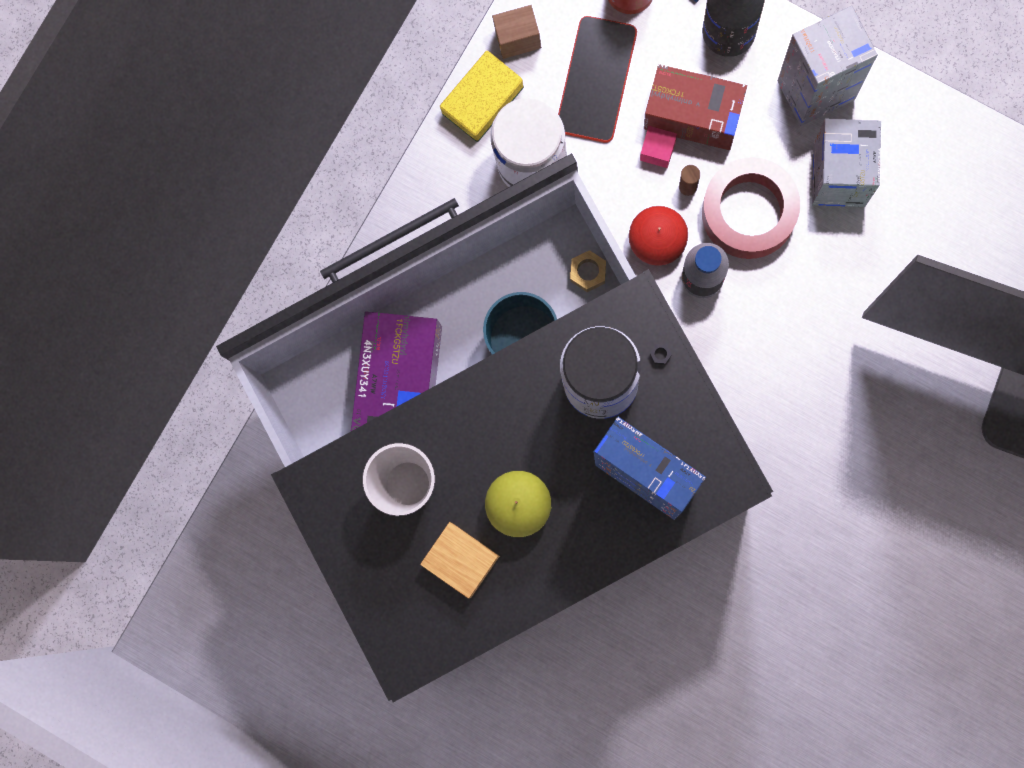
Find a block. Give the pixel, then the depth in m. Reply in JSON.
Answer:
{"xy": [517, 31], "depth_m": 2.104}

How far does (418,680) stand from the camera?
1.758 m

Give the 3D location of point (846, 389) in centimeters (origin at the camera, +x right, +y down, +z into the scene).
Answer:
(40.3, 0.7, 209.1)

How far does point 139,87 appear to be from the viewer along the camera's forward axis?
200.2 cm

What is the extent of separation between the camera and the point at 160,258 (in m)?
2.373

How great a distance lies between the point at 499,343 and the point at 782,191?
40.5 centimetres

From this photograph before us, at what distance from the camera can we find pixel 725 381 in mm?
2101

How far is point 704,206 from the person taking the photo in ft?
6.816

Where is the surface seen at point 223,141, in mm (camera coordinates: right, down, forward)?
(-393, -330, 2362)

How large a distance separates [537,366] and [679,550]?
1.329 ft

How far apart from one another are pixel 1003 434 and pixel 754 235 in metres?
0.379

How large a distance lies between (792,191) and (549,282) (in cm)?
33.6

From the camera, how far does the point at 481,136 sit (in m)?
2.146

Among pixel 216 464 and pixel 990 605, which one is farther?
pixel 216 464

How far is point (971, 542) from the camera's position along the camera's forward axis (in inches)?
81.20

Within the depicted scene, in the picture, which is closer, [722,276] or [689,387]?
[689,387]

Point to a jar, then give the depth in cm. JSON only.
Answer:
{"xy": [526, 139], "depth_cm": 199.6}

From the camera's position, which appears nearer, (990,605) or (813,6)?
(990,605)

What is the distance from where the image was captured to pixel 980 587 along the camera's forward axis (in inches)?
80.94
